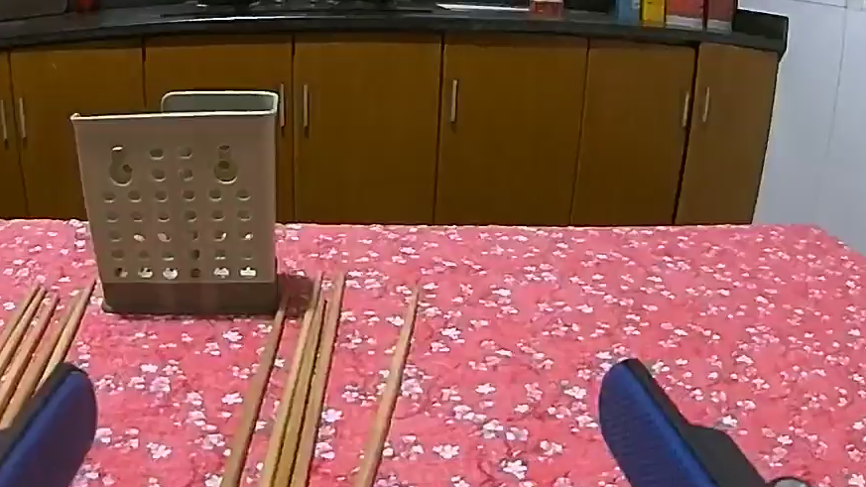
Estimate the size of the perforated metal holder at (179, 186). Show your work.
Real size ≈ 15.8 cm
Opposite edges: (175, 92), (175, 314)
Apparent size = 314 − 92 = 222 px
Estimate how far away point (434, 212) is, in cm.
166.1
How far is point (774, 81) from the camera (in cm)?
162.6
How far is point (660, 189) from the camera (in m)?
1.711
